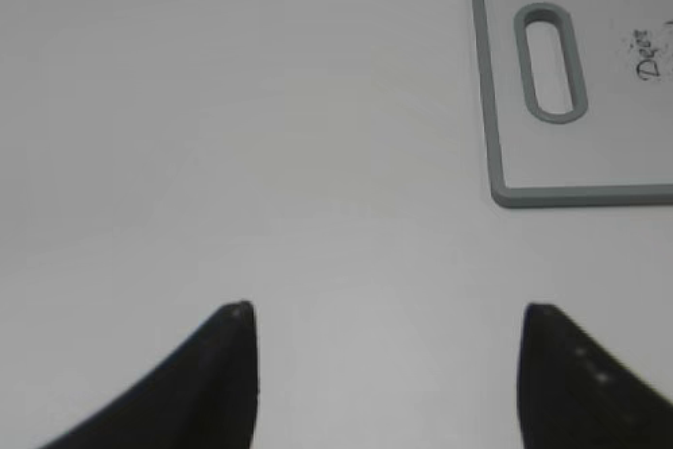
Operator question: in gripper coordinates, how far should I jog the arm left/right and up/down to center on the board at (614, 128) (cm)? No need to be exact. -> right: 15 and down: 5
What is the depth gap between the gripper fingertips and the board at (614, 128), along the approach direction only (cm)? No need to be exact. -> 30
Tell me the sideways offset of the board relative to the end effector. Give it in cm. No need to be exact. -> right: 15
